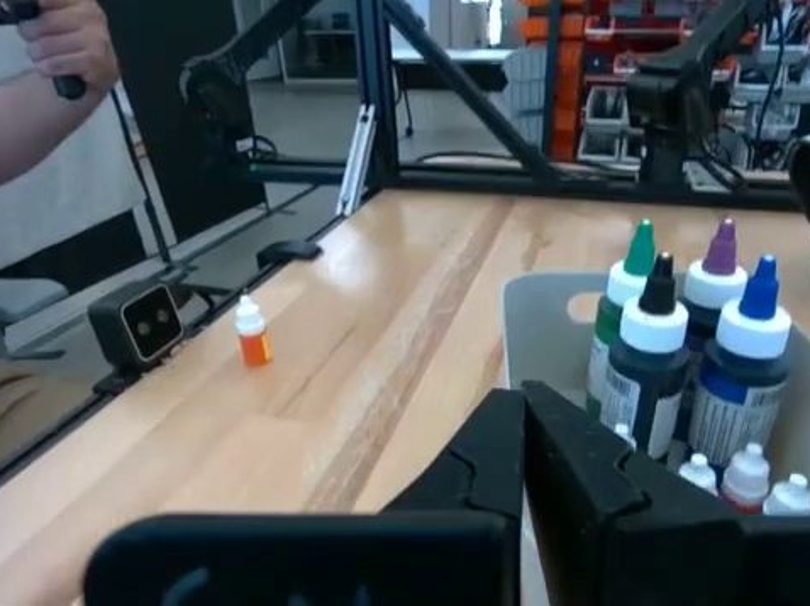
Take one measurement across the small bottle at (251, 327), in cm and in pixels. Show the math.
Actual span ≈ 4.9 cm
Edges: (244, 295), (259, 364)
Span in the image = sqrt((259 - 244)^2 + (364 - 295)^2) = 71 px
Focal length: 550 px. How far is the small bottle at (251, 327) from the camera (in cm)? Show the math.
Distance = focal length * actual span / span in the image = 550 * 4.9 / 71 = 38.0 cm
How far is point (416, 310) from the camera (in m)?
0.44
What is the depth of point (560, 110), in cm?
235.9
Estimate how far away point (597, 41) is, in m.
2.12
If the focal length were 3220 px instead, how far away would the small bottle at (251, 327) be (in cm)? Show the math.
Distance = focal length * actual span / span in the image = 3220 * 4.9 / 71 = 222.2 cm
